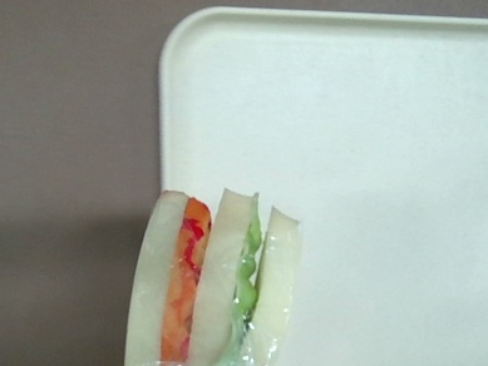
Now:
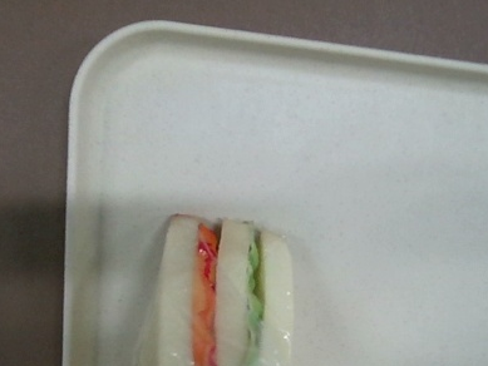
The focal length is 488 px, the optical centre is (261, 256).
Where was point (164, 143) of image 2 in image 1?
[223, 93]
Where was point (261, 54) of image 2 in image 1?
[286, 24]
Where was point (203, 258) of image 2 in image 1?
moved
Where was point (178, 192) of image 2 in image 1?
[235, 127]
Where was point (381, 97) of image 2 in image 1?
[374, 47]
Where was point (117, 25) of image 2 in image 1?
[185, 13]
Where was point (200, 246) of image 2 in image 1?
moved
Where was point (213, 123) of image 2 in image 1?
[256, 76]
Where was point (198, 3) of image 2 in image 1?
out of view
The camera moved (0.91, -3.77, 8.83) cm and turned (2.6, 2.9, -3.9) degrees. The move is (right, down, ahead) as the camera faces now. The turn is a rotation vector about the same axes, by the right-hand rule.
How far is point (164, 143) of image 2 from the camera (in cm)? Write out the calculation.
In image 1: (223, 93)
Lens distortion: small
Corrected for the turn = (223, 93) rotated by (-2.6, -2.9, 3.9) degrees = (209, 114)
Disparity in x = 209 - 164 = 45 px
Pixels from centre = 209 - 261 = -52 px
Depth = (focal length * move right - pixels from centre * move ahead) / disparity = (488 * 0.91 - (-52) * 8.83) / 45 = (444.08 - (-459.16)) / 45 = 903.24 / 45 = 20.1 cm
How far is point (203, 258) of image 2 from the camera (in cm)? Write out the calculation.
In image 1: it moved, so can't triangulate
Depth by eye ≈ 16.9 cm
